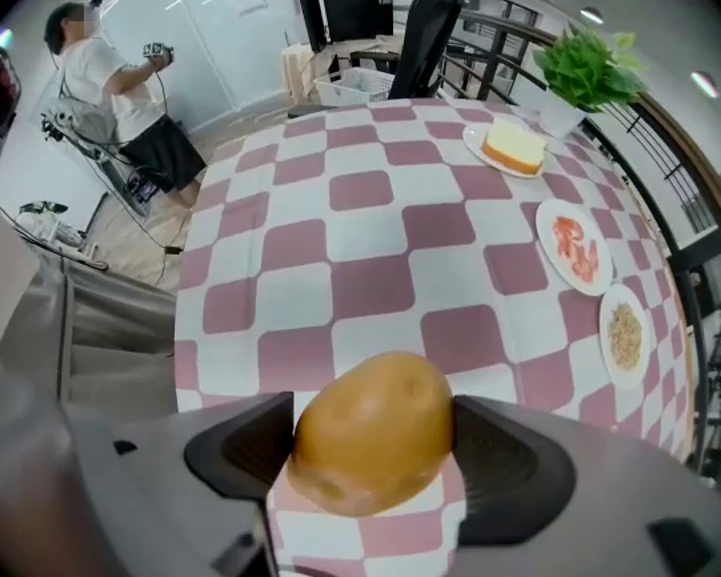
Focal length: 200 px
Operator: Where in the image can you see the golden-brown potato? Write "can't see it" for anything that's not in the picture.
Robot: 375,412
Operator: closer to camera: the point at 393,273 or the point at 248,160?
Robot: The point at 393,273.
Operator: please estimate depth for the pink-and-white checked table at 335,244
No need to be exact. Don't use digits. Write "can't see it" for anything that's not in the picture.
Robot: Two hundred thirty-six millimetres.
